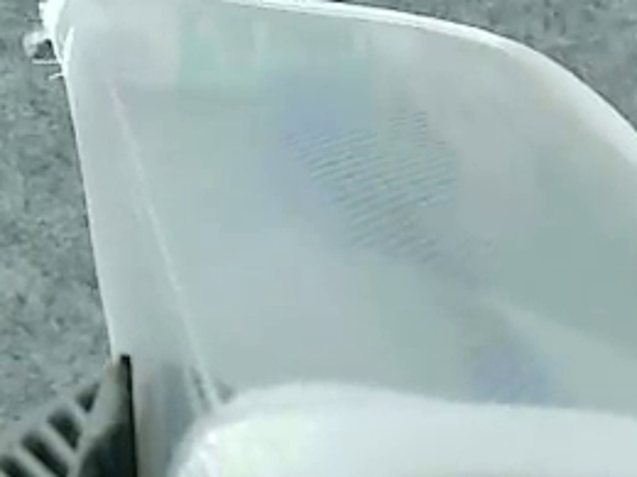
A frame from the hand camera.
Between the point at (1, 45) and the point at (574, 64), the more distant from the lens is the point at (574, 64).
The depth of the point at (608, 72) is 36.5 centimetres.
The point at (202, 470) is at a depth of 10.8 centimetres.
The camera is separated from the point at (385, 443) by 11.2 centimetres.
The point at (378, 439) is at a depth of 11.2 centimetres.
